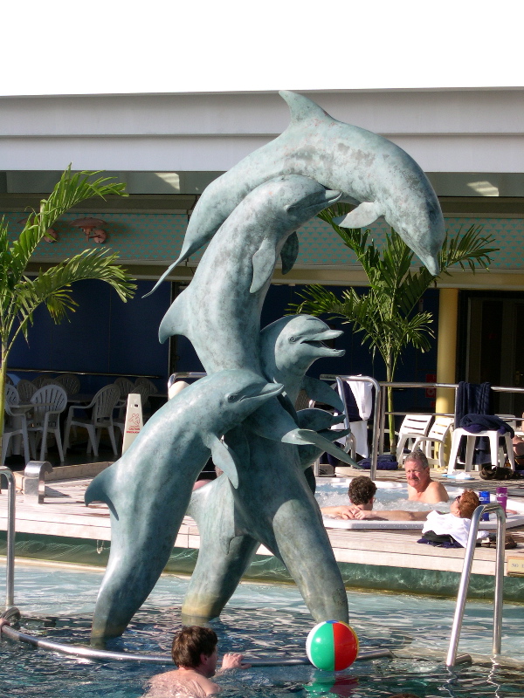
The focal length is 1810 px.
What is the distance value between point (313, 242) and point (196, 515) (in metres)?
17.4

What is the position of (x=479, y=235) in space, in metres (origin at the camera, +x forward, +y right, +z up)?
(26.58, 3.18, 1.67)

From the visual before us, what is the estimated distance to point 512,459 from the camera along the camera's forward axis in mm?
21719

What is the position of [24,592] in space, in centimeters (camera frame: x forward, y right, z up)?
(1306, -171, -176)

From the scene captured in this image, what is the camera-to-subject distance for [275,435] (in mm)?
9062

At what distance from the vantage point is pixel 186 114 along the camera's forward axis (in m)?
20.5

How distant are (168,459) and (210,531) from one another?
42.7 inches

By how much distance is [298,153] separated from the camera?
29.2 feet

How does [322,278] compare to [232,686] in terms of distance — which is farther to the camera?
[322,278]

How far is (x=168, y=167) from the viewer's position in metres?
20.8

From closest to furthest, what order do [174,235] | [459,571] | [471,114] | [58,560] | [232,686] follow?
[232,686]
[459,571]
[58,560]
[471,114]
[174,235]

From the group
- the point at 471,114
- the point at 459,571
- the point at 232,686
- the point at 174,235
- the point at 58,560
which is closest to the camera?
the point at 232,686

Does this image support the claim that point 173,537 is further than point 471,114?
No

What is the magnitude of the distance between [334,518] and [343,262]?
13763 millimetres

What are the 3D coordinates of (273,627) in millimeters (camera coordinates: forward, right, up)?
(11328, 74, -1745)

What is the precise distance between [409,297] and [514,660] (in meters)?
13.5

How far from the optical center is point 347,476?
20.7 m

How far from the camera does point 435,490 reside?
663 inches

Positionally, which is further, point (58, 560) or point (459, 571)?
point (58, 560)

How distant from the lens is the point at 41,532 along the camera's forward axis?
1464 centimetres

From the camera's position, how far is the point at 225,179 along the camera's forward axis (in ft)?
31.3

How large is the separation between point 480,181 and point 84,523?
1072 cm

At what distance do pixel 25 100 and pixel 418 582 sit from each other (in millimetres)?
10000
